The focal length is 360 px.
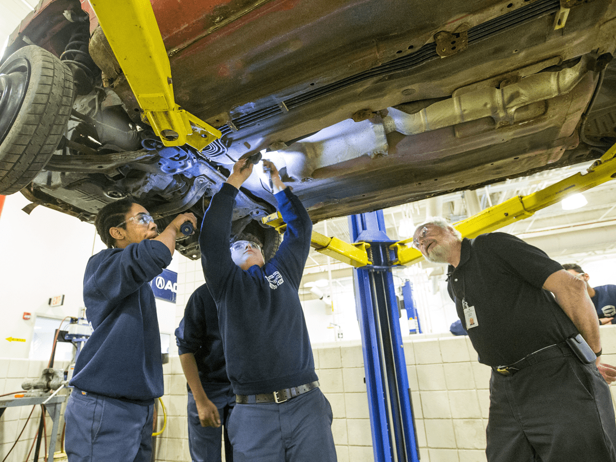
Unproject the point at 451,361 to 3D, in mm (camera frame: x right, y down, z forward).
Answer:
(1341, 1217, 3347)

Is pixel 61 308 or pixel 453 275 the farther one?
pixel 61 308

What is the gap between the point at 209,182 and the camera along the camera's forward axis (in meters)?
2.12

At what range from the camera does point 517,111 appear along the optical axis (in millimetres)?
1683

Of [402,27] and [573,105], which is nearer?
[402,27]

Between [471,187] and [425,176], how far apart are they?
395 mm

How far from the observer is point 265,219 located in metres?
2.59

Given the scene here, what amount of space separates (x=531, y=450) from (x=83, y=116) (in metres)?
2.53

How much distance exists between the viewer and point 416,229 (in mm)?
2447

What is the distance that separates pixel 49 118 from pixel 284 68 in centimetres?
90

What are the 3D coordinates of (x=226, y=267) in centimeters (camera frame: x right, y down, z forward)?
(-36, 16, 159)

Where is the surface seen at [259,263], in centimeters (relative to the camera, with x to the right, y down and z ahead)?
(-28, 18, 201)

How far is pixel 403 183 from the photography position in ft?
7.59

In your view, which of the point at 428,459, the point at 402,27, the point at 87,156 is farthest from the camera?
the point at 428,459

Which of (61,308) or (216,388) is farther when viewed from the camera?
(61,308)

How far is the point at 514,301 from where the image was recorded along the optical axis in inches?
70.3

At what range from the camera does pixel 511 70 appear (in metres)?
1.46

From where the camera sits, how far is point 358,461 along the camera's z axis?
3.38 metres

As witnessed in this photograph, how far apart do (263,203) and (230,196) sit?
82 centimetres

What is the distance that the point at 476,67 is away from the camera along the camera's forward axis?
142 cm

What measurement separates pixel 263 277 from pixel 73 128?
45.5 inches

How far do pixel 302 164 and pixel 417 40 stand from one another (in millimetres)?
975

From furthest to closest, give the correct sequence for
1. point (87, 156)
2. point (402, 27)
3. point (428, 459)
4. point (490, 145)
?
point (428, 459)
point (490, 145)
point (87, 156)
point (402, 27)
